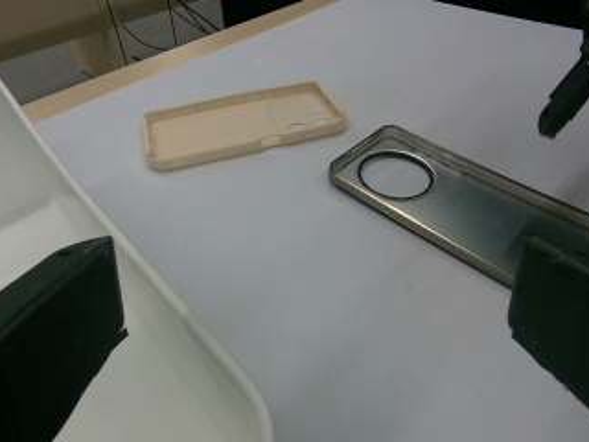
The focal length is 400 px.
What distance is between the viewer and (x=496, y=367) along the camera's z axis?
192mm

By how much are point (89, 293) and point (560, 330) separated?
89mm

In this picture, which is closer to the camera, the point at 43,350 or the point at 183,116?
the point at 43,350

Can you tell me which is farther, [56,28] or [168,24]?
[168,24]

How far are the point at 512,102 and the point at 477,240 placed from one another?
189 millimetres

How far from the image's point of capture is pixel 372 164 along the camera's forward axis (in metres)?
0.31

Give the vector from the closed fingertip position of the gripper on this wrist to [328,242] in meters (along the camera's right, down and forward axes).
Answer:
(0.015, 0.006, 0.138)

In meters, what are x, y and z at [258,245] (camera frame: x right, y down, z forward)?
(-0.023, 0.016, 0.250)

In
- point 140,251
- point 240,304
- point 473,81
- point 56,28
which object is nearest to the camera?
point 240,304

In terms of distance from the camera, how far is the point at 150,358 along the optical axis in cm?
19.9

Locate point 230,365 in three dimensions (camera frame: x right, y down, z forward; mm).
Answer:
(-16, 36, 98)

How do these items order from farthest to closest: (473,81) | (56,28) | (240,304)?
(56,28) > (473,81) > (240,304)

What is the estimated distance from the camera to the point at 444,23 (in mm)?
512

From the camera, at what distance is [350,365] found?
0.19 m

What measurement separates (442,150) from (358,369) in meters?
0.20

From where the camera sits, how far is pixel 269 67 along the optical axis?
1.436 ft

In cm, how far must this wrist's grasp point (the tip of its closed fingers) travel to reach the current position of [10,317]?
7.5

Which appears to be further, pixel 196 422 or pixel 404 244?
pixel 404 244

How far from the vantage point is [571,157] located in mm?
310

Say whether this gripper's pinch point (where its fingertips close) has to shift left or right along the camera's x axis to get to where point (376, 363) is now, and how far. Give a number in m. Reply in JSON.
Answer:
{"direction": "right", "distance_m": 0.033}

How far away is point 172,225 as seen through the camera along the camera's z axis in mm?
264

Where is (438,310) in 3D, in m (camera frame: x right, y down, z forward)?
(0.077, 0.048, 0.215)

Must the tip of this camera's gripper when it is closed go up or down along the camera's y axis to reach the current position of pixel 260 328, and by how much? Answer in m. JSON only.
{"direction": "down", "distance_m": 0.049}

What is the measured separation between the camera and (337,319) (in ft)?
0.70

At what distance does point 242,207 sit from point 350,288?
97mm

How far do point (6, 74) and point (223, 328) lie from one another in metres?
2.50

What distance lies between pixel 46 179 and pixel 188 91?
17.9 centimetres
